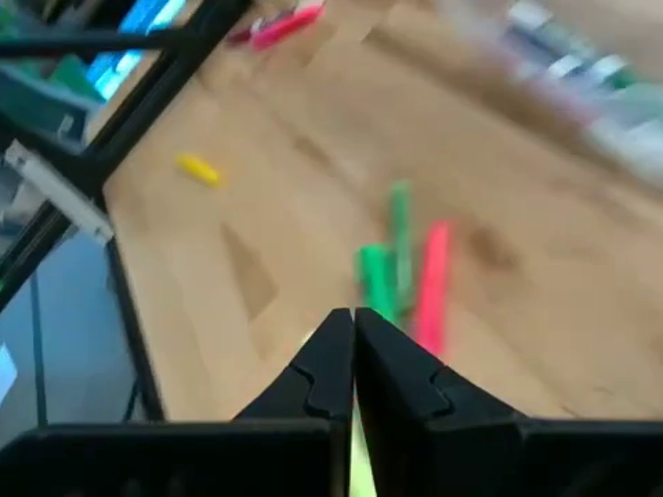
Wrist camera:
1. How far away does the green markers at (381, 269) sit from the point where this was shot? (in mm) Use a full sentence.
The green markers at (381, 269) appears at a camera distance of 265 millimetres.
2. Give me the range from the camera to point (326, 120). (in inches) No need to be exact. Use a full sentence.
The camera sees point (326, 120) at a depth of 14 inches.
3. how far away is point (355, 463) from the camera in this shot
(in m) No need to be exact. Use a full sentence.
From where the picture was taken, point (355, 463) is about 0.23 metres away.
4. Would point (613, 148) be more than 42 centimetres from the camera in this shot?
No
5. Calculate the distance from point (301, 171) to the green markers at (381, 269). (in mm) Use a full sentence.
Measured point to point, point (301, 171) and the green markers at (381, 269) are 132 millimetres apart.
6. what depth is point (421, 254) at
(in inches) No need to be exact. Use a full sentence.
Looking through the camera, point (421, 254) is about 11 inches away.
